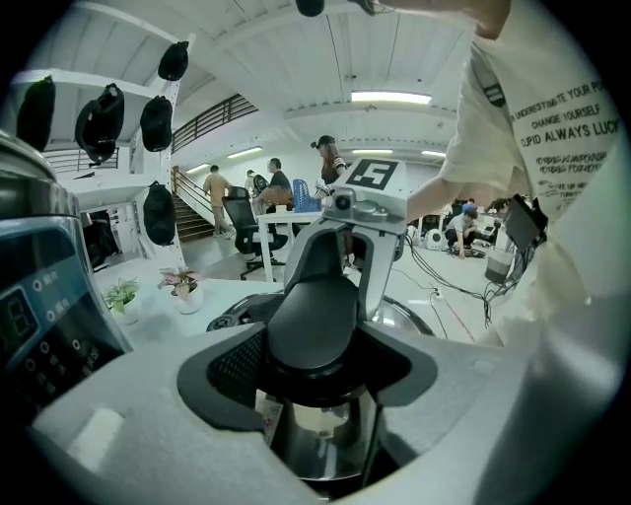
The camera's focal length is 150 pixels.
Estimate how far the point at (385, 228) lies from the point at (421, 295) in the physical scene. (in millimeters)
1533 mm

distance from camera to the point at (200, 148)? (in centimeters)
340 cm

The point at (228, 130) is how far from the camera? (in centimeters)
295 cm

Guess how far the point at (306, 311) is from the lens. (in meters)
0.11 m

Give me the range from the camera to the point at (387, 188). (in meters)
0.15 m

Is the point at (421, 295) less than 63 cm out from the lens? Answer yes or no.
no

